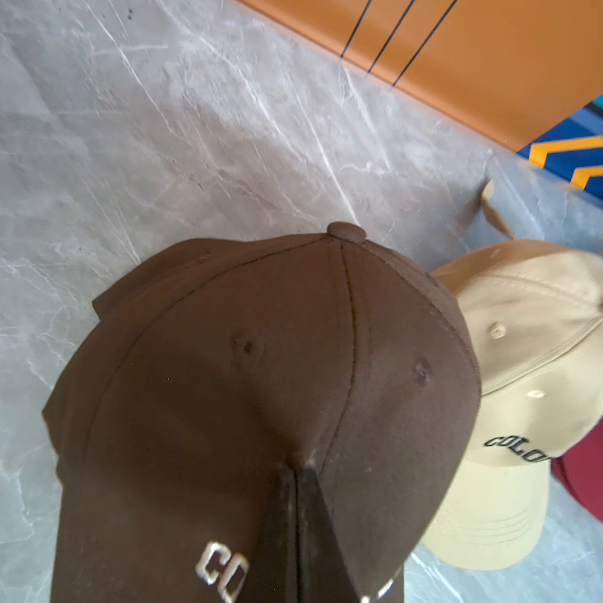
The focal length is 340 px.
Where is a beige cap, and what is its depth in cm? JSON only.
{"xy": [544, 298], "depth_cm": 22.0}
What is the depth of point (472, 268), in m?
0.259
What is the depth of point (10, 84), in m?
0.259
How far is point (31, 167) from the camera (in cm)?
25.2
